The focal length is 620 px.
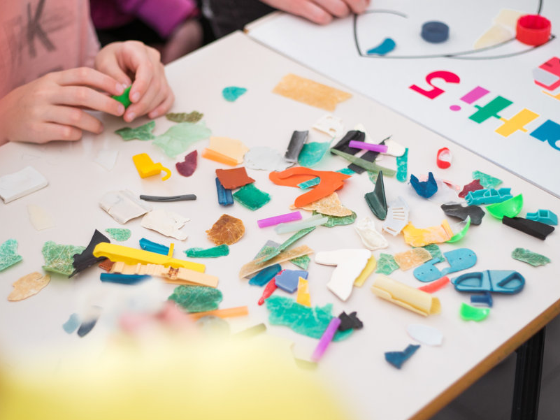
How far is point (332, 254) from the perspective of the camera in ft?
1.99

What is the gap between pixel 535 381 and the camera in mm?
682

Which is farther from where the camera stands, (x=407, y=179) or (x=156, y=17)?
(x=156, y=17)

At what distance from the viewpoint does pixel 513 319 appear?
0.54 m

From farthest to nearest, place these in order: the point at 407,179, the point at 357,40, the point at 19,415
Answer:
the point at 357,40 → the point at 407,179 → the point at 19,415

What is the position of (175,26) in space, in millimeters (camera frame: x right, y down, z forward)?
(-227, -400, 1359)

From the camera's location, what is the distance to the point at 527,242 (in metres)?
0.61

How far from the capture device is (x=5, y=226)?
2.16 ft

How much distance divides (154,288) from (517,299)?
34cm

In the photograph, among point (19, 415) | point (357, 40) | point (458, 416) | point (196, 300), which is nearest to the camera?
point (19, 415)

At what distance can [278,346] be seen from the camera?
0.53 meters

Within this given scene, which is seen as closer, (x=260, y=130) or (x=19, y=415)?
(x=19, y=415)

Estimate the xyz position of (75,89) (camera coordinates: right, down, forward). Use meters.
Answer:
(-0.25, -0.15, 0.76)

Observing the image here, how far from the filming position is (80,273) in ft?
1.98

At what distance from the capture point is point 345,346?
53 centimetres

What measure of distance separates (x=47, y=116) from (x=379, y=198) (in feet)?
1.34

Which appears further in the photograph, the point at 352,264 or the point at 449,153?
the point at 449,153

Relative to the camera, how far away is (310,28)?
0.96 meters

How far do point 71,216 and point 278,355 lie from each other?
292mm

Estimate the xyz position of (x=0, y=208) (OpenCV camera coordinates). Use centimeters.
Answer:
(-31, 0, 68)

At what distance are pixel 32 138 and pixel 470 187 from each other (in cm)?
51

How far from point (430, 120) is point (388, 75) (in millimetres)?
114

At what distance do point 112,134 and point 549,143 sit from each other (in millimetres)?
527
